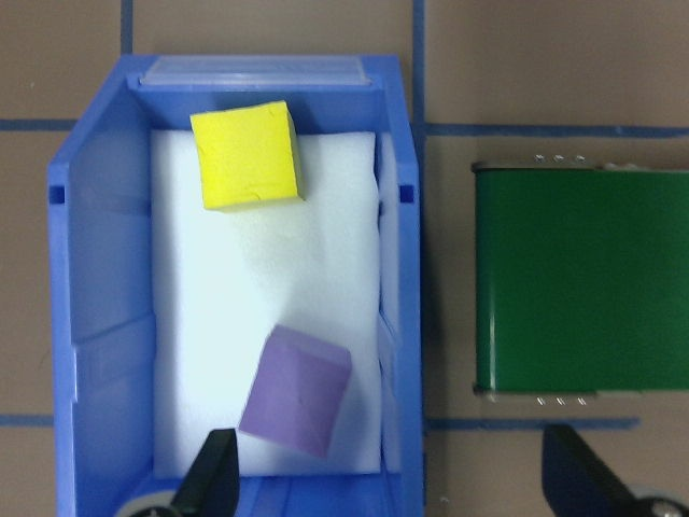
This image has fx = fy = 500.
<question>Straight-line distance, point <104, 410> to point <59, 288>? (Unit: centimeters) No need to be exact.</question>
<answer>8 centimeters</answer>
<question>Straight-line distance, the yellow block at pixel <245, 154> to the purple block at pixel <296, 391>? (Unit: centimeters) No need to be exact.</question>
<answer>16 centimeters</answer>
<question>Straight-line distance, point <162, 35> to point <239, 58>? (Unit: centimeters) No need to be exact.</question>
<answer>10 centimeters</answer>
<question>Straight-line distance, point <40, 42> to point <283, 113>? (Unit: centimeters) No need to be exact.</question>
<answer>24 centimeters</answer>
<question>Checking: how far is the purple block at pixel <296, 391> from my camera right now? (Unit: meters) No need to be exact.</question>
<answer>0.33 meters</answer>
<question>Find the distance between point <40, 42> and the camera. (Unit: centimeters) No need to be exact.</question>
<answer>40 centimeters</answer>
